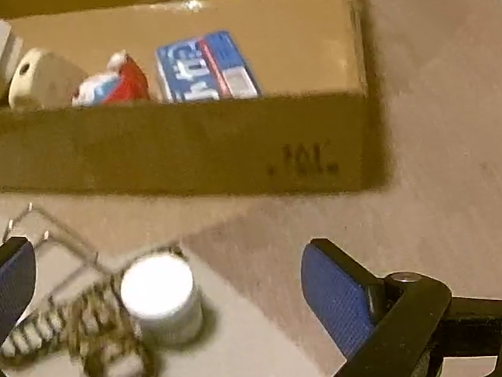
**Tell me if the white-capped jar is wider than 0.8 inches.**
yes

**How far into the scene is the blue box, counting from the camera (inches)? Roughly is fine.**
13 inches

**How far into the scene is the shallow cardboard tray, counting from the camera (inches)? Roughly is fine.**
12 inches

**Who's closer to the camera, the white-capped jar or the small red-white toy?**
the white-capped jar

